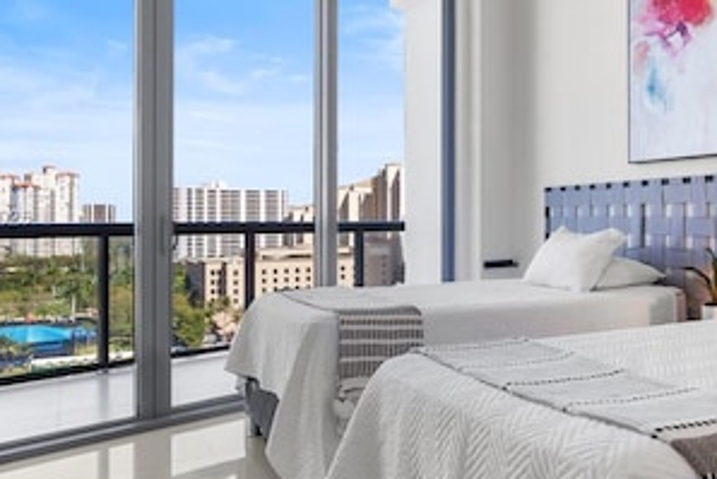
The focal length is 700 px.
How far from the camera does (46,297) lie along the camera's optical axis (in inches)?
152

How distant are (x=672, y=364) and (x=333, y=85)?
9.29 ft

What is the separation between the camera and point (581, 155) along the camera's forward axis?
406cm

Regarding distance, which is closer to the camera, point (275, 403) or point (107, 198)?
point (275, 403)

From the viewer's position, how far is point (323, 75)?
13.3 ft

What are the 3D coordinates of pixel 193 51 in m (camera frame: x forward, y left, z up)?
(3.77, 0.81, 0.97)

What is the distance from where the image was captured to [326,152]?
4071mm

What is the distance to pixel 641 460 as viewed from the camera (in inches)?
39.5

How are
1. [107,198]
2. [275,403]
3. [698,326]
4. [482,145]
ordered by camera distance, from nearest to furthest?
1. [698,326]
2. [275,403]
3. [107,198]
4. [482,145]

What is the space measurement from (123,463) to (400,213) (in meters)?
2.20

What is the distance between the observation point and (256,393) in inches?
126

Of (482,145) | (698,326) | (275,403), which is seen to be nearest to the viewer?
(698,326)

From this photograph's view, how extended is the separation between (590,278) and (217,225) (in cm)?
200

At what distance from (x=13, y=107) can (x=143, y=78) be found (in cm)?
55

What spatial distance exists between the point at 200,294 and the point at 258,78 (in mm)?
1209

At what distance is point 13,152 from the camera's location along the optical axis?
3.49 meters

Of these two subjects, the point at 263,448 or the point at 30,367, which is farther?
the point at 30,367

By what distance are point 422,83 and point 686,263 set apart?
2.16 meters

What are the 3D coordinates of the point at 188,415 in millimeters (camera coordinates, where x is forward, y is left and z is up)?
(3707, 798, -862)

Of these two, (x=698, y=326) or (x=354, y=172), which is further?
(x=354, y=172)

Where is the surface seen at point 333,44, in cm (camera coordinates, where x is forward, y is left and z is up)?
(404, 12, 112)

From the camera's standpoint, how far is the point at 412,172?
463 centimetres

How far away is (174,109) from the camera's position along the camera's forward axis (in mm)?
3694
